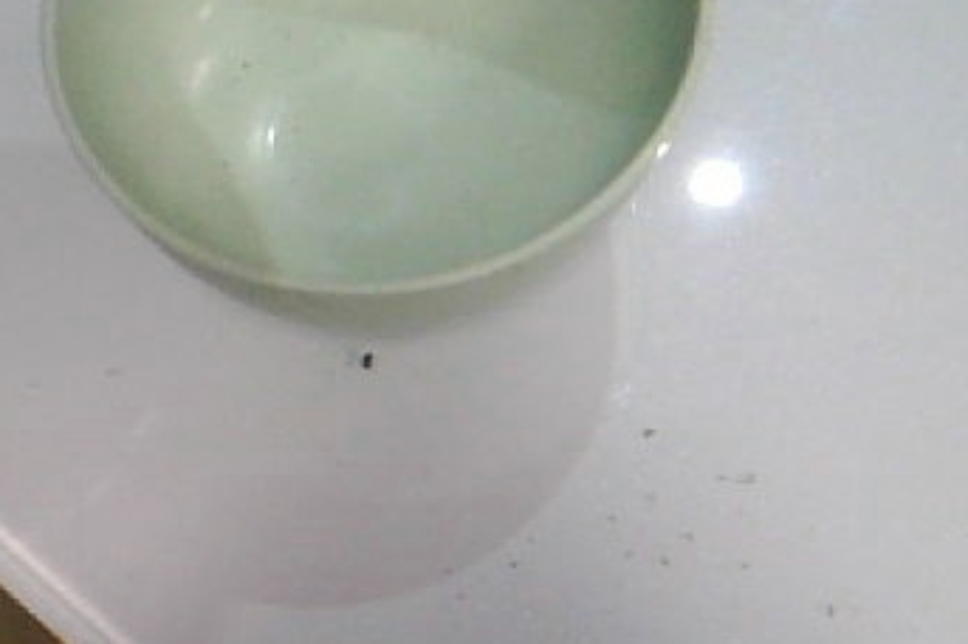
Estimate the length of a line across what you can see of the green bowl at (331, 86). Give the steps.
Actual size ≈ 12.2 cm
Edge pixels: (55, 90), (675, 90)
Size in the image = 675 − 55 = 620 px
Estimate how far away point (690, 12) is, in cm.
27.1
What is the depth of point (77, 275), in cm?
33.8
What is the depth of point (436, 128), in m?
0.33
